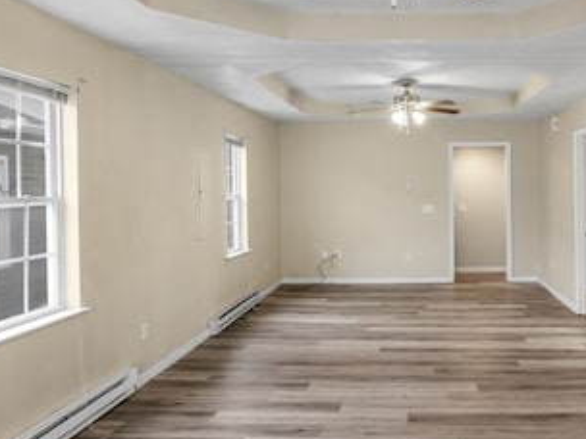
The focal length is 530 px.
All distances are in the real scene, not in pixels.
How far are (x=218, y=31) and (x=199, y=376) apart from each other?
8.31ft

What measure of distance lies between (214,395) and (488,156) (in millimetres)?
6116

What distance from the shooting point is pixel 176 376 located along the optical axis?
435 cm

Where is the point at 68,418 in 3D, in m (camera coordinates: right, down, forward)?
(-1.17, 1.08, 3.37)

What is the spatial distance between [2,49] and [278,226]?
516 centimetres

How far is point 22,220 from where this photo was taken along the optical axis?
325 centimetres

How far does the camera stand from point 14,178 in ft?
10.2

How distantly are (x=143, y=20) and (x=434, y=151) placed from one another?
5027 millimetres

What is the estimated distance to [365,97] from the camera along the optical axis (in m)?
6.19

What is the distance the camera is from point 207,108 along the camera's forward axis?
5173 millimetres

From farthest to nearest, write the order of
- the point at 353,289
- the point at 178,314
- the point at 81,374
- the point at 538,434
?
the point at 353,289 > the point at 178,314 > the point at 81,374 > the point at 538,434

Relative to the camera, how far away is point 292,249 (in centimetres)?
788

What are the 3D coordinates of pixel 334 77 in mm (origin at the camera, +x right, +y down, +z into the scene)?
(429, -1403, 5119)

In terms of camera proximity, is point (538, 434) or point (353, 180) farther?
point (353, 180)

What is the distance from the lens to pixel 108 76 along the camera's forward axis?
367cm

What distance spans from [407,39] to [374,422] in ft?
7.86

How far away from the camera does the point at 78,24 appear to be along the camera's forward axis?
3.26 m

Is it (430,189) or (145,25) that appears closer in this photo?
(145,25)

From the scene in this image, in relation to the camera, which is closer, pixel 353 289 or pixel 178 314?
pixel 178 314

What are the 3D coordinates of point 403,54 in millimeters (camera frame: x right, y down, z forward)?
(813, -1204, 3671)

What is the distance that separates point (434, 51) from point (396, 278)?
4626mm

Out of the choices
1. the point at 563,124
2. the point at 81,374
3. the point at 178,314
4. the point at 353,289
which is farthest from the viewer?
the point at 353,289

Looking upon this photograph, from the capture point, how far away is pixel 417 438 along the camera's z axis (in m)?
3.02
